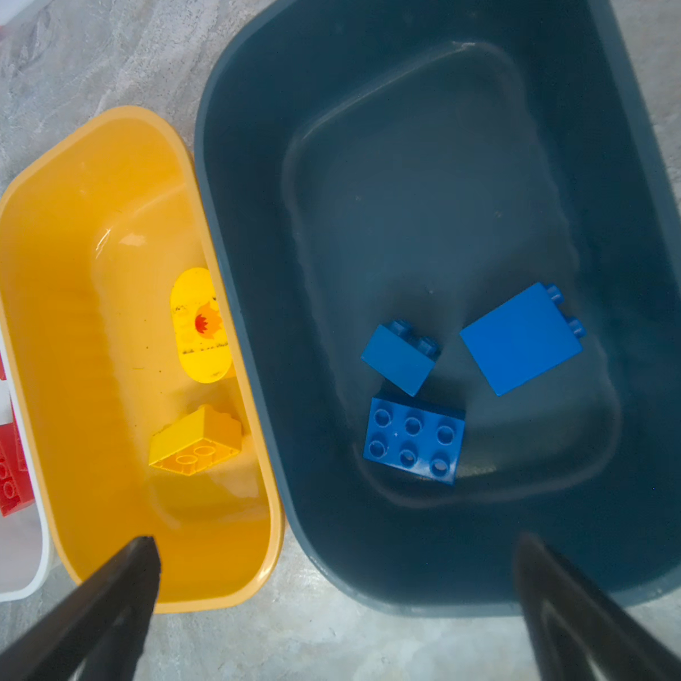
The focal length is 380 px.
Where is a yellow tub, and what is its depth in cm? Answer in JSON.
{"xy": [98, 232], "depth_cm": 27.6}
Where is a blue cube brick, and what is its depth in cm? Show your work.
Location: (522, 339)
Edge pixels: (504, 303), (545, 370)
Span in pixels = √((545 - 504)² + (370 - 303)²) = 79 px
True span ≈ 3.1 cm
Depth = focal length · true span / span in pixels = 380 · 3.1 / 79 = 14.9 cm
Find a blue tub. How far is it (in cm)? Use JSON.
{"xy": [428, 159], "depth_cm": 20.1}
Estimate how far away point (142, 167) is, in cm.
23.4
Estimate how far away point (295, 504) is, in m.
0.171
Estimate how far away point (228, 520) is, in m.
0.260
